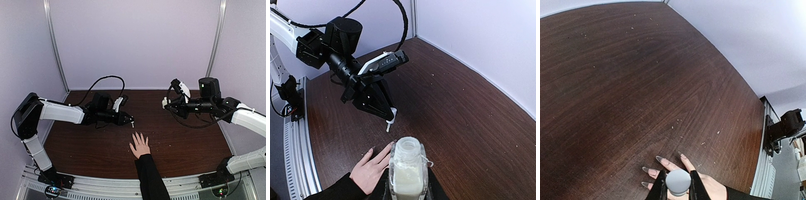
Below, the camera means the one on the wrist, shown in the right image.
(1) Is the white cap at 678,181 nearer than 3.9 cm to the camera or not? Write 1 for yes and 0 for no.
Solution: 0
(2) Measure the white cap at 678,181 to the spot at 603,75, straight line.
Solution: 23.2 cm
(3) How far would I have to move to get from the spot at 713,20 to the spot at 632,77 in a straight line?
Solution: 49.6 cm
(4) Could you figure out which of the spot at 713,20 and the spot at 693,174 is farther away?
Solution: The spot at 713,20
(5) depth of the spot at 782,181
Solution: 38.8 cm
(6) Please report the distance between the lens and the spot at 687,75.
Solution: 36.0 cm
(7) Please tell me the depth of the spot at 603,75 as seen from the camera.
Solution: 23.2 cm
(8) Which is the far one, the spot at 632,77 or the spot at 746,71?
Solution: The spot at 746,71
